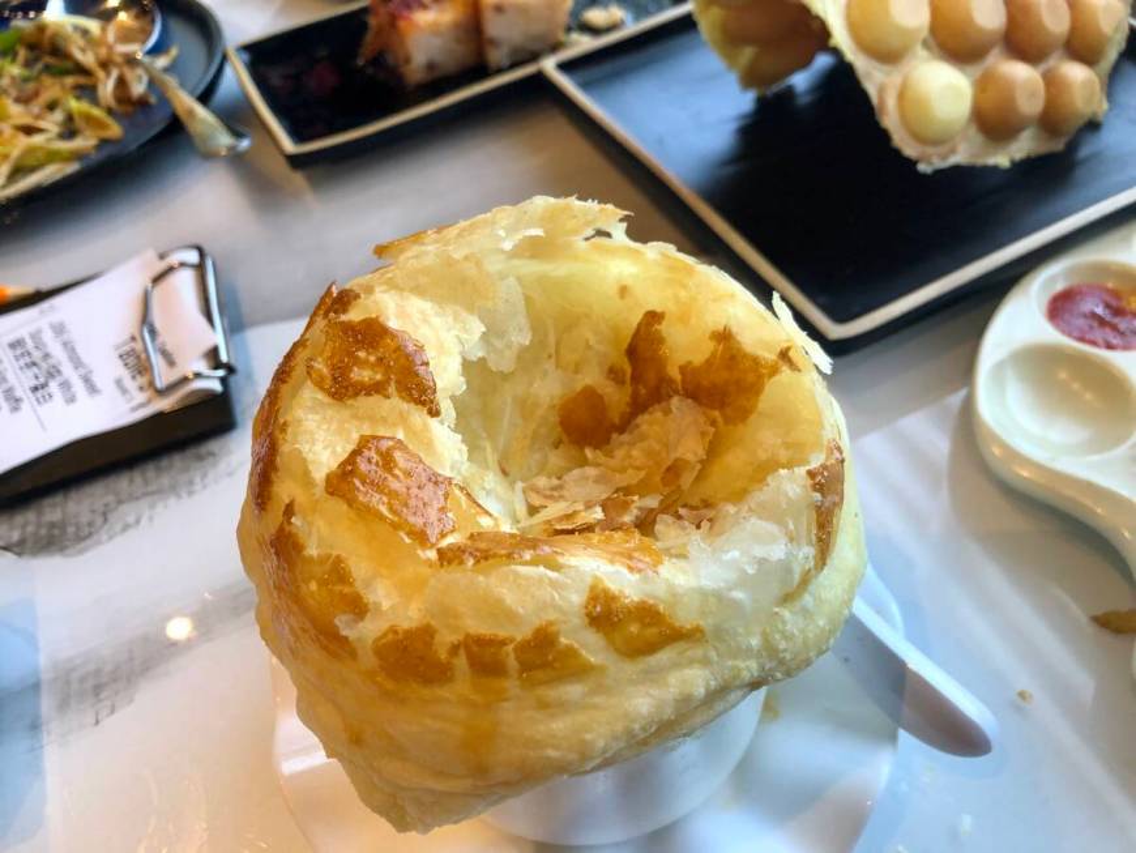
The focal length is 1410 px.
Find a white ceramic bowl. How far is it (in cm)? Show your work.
Location: (633, 787)
Endpoints: (505, 831), (751, 740)
Size in pixels = sqrt((751 - 505)^2 + (831 - 740)^2) = 262 px
Physical size ≈ 5.4 cm
Distance from the camera = focal length * physical size / size in pixels = 1410 * 5.4 / 262 = 29.1 cm
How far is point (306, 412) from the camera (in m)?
0.28
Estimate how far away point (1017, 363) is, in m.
0.40
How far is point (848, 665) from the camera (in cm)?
31.1
